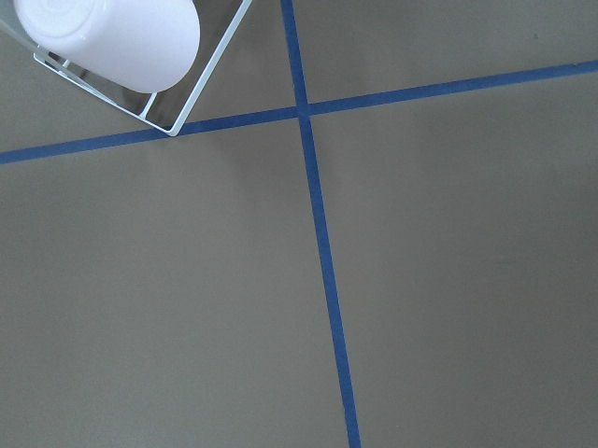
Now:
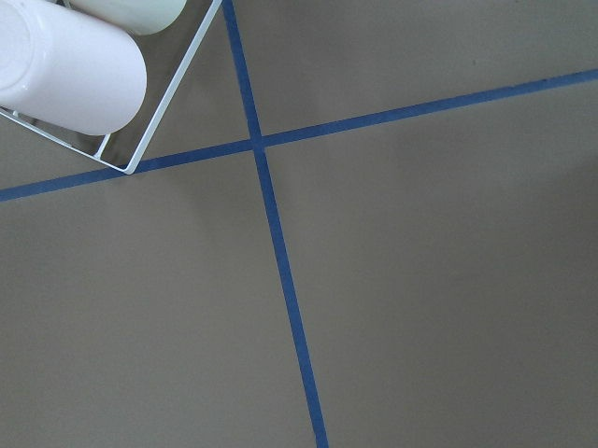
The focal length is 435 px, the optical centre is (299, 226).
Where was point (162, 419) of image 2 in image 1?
[194, 380]
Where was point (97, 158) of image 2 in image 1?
[142, 117]
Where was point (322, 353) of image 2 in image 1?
[356, 327]
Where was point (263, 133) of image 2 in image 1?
[309, 101]
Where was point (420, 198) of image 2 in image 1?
[467, 176]
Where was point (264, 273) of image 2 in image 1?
[303, 243]
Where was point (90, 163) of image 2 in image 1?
[134, 123]
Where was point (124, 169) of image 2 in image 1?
[169, 130]
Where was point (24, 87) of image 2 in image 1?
[84, 35]
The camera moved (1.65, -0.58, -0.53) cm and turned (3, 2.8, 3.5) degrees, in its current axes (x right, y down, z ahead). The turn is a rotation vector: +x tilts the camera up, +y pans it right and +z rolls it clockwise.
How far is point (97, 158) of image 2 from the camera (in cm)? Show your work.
Match in image 1: (142, 117)
Lens distortion: small
Without the rotation = (142, 117) rotated by (-3, -2.8, -3.5) degrees = (114, 150)
Parallax in x = 114 − 97 = 17 px
Pixels from centre = 114 − 299 = -185 px
Depth = (focal length × move right − pixels from centre × move ahead) / parallax = (435 × 1.65 − (-185) × (-0.53)) / 17 = (717.75 − 98.05) / 17 = 619.7 / 17 = 36.5 cm
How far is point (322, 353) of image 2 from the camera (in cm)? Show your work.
Match in image 1: (356, 327)
Lens distortion: small
Without the rotation = (356, 327) rotated by (-3, -2.8, -3.5) degrees = (342, 348)
Parallax in x = 342 − 322 = 20 px
Pixels from centre = 342 − 299 = 43 px
Depth = (focal length × move right − pixels from centre × move ahead) / parallax = (435 × 1.65 − 43 × (-0.53)) / 20 = (717.75 − (-22.79)) / 20 = 740.54 / 20 = 37.0 cm
